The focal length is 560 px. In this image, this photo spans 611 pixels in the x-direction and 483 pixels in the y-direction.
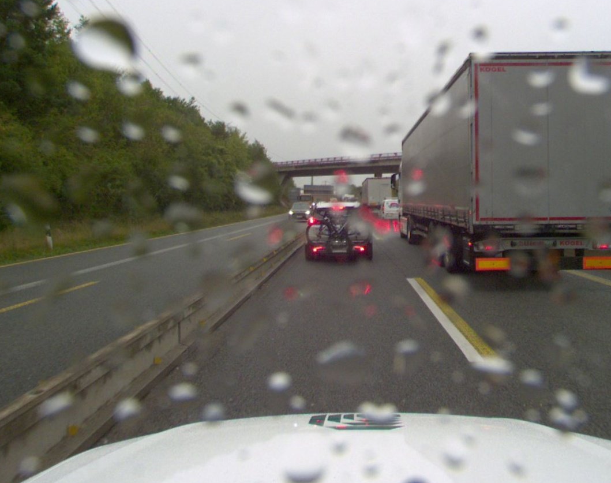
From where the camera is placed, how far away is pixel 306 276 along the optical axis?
1193 cm

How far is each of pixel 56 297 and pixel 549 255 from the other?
9.38 meters

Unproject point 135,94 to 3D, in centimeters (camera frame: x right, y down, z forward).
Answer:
(-1461, -1274, 4927)

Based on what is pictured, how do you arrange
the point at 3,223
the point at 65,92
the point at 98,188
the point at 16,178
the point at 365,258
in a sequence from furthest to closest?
the point at 65,92
the point at 98,188
the point at 16,178
the point at 3,223
the point at 365,258

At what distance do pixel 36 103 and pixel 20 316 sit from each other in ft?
84.3

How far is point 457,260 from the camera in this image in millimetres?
9219

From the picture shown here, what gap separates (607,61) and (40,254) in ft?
52.6

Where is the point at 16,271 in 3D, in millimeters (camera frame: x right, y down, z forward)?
(-6721, 646, 13834)

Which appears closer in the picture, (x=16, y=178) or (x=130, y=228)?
(x=16, y=178)

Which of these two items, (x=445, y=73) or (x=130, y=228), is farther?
(x=130, y=228)

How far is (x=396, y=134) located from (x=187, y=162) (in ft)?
129

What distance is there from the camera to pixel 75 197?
91.0 ft

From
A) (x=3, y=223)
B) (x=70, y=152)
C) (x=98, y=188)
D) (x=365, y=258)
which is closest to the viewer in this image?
(x=365, y=258)

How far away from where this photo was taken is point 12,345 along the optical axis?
647cm

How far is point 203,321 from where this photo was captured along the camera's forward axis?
6.40 m

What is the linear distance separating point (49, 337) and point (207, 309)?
176 cm

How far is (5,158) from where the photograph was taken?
21953 mm

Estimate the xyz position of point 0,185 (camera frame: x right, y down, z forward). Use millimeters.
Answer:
(-11316, -2142, 21850)

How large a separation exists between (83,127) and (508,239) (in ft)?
91.8

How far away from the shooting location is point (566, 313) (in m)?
7.28

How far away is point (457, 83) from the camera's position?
29.1 ft

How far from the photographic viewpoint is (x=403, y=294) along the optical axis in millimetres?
9264
